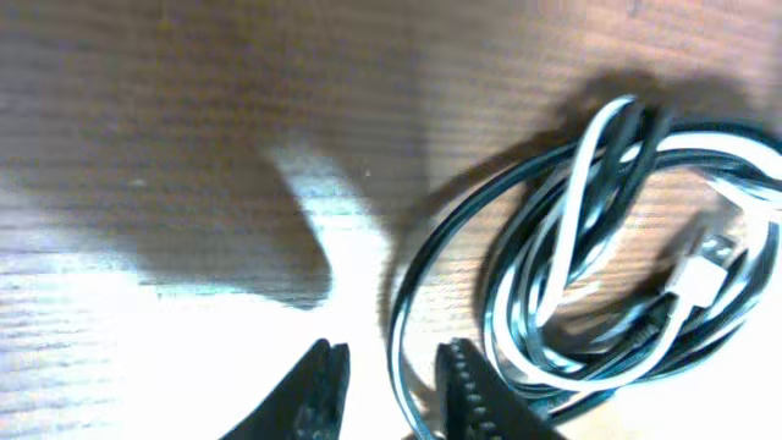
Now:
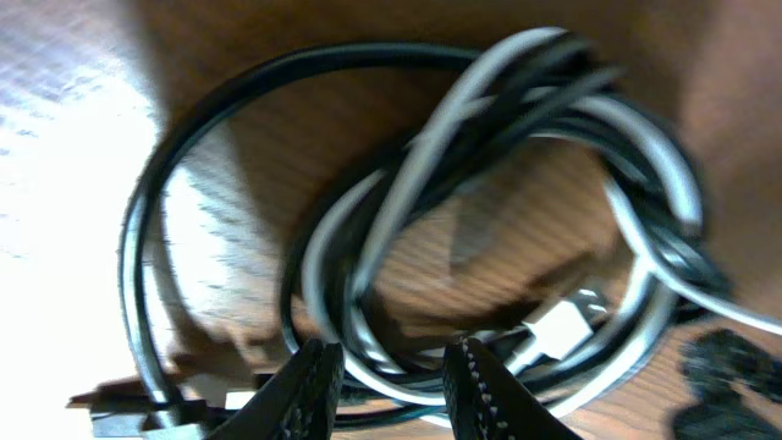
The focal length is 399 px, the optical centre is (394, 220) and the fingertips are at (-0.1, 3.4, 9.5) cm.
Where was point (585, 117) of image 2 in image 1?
[672, 152]
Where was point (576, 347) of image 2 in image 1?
[719, 290]
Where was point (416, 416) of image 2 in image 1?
[601, 400]
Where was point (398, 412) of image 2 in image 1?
[587, 400]
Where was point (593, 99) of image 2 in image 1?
[669, 137]
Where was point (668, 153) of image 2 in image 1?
[747, 142]
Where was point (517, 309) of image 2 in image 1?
[657, 279]
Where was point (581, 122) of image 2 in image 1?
[670, 156]
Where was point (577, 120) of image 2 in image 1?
[666, 155]
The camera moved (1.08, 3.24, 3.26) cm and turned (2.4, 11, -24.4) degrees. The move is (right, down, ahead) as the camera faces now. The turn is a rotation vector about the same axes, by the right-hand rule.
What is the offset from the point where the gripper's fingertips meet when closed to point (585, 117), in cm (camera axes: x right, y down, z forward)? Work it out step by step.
In image 1: (672, 152)
Lens distortion: small
Corrected for the turn = (672, 152) rotated by (-2.4, -11, 24.4) degrees = (572, 268)
Disparity in y = 268 - 117 = 151 px
Pixels from centre = 268 - 220 = 48 px
Depth = (focal length * move down - pixels from centre * move ahead) / disparity = (399 * 3.24 - 48 * 3.26) / 151 = (1292.76 - 156.48) / 151 = 1136.28 / 151 = 7.5 cm
Right of the camera = (x - centre x) * depth / focal length = (585 - 394) * 7.5 / 399 = 3.6 cm
Down from the camera = (y - centre y) * depth / focal length = (117 - 220) * 7.5 / 399 = -1.9 cm
Offset = (right, down, depth) - fingertips = (3.6, -1.9, 7.5) - (-0.1, 3.4, 9.5) = (3.7, -5.3, -2.0) cm
Between the fingers? no
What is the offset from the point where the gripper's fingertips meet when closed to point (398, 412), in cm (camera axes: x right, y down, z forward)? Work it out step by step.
In image 1: (587, 400)
Lens distortion: too large to triangulate
Depth by eye: about 12.3 cm
Right of the camera = (x - centre x) * depth / focal length = (398 - 394) * 12.3 / 399 = 0.1 cm
Down from the camera = (y - centre y) * depth / focal length = (412 - 220) * 12.3 / 399 = 5.9 cm
Offset = (right, down, depth) - fingertips = (0.1, 5.9, 12.3) - (-0.1, 3.4, 9.5) = (0.2, 2.5, 2.8) cm
Between the fingers? no
